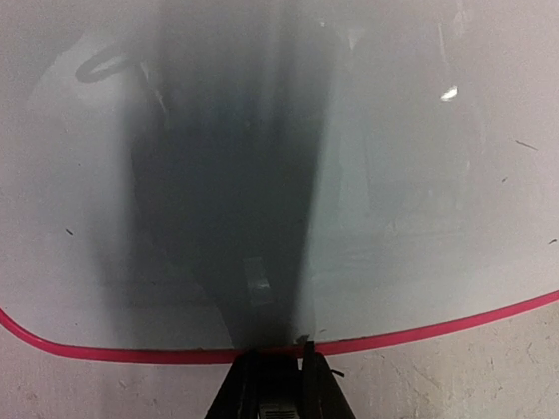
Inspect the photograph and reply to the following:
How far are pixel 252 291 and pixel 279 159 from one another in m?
0.04

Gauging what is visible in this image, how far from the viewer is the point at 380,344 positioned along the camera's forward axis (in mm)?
125

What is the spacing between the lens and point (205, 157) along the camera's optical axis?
0.09 metres

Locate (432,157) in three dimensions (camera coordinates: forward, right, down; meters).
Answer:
(0.091, 0.045, -0.015)

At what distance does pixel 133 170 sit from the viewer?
0.09 metres

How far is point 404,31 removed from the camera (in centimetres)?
7.6

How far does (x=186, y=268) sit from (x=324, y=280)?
4.3 centimetres

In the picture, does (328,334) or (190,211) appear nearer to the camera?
(190,211)

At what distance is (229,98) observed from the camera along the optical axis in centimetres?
8.0

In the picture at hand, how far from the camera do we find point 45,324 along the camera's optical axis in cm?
11.1

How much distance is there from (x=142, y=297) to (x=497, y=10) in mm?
144

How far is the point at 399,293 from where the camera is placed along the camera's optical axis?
114mm

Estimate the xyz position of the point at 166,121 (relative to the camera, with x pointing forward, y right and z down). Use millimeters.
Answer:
(81, -29, -22)

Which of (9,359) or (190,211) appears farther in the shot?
(9,359)

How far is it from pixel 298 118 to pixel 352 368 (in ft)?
0.32

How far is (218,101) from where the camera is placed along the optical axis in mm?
80

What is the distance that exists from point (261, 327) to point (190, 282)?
3.0 cm

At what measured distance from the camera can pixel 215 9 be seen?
0.07 metres

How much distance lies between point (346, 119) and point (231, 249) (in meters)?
0.05

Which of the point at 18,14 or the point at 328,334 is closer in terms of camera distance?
the point at 18,14

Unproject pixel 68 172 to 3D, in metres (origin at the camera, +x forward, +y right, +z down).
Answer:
(0.085, -0.061, -0.010)
